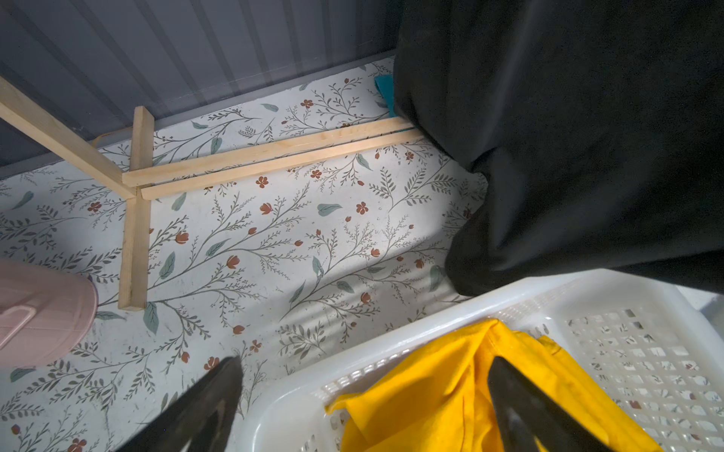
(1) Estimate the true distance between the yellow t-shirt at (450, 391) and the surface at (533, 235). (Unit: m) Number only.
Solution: 0.123
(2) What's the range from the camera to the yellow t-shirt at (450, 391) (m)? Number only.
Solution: 0.181
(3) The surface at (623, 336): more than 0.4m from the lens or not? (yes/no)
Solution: no
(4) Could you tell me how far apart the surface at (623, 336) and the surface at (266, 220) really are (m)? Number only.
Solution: 0.388
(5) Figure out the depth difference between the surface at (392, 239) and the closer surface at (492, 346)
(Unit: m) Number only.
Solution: 0.132
